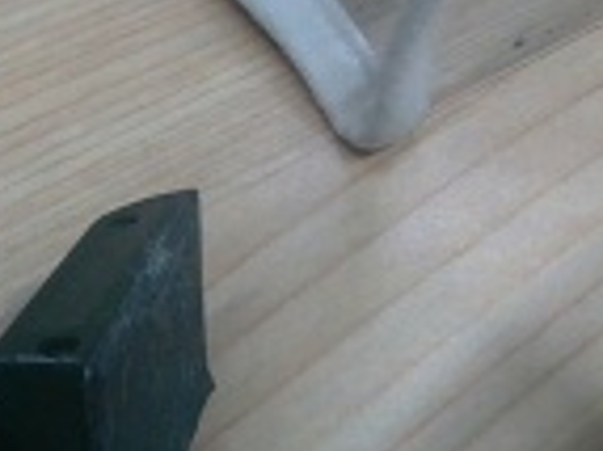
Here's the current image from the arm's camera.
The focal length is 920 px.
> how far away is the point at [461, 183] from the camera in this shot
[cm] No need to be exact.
The point at [461, 183] lies at roughly 13 centimetres from the camera.
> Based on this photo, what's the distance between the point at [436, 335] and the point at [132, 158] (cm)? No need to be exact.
The 3D distance between the point at [436, 335] and the point at [132, 158] comes to 5 centimetres.
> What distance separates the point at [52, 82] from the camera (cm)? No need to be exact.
From the viewpoint of this photo, the point at [52, 82] is 13 centimetres away.
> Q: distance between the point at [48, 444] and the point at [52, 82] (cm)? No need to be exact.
The distance separating the point at [48, 444] and the point at [52, 82] is roughly 7 centimetres.
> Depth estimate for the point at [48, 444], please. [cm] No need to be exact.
Seen from the camera, the point at [48, 444] lies at a depth of 7 centimetres.
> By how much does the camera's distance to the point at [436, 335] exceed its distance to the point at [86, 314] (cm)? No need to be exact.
From the viewpoint, the point at [436, 335] is farther than the point at [86, 314] by approximately 4 centimetres.
